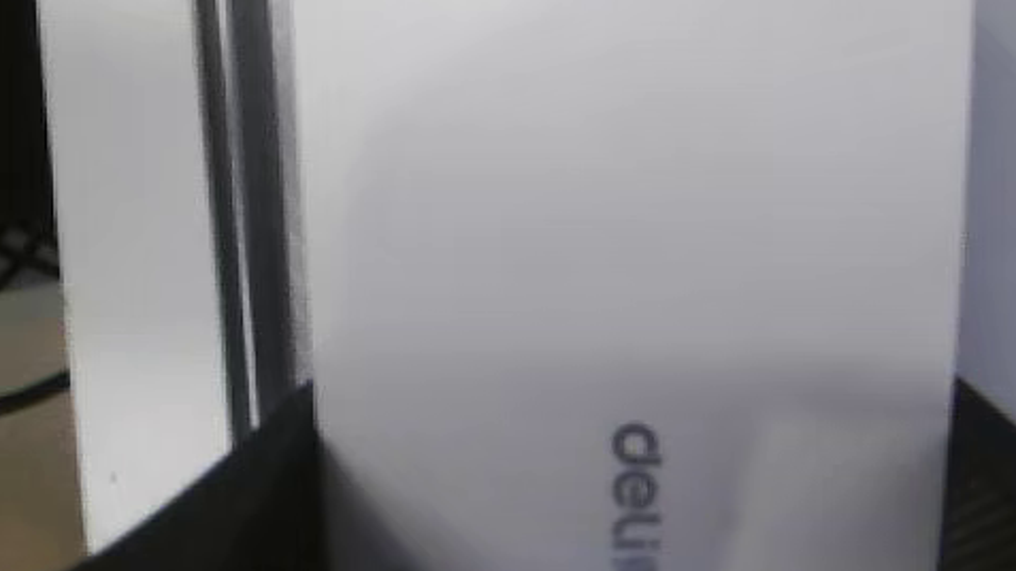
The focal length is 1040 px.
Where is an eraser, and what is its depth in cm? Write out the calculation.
Position in the image: (633, 209)
Endpoints: (307, 280), (959, 280)
Size in pixels = 959 - 307 = 652 px
Physical size ≈ 5.9 cm
Depth = focal length * physical size / size in pixels = 1040 * 5.9 / 652 = 9.4 cm
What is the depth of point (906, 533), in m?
0.10
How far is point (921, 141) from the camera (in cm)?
9.2
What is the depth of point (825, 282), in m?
0.10
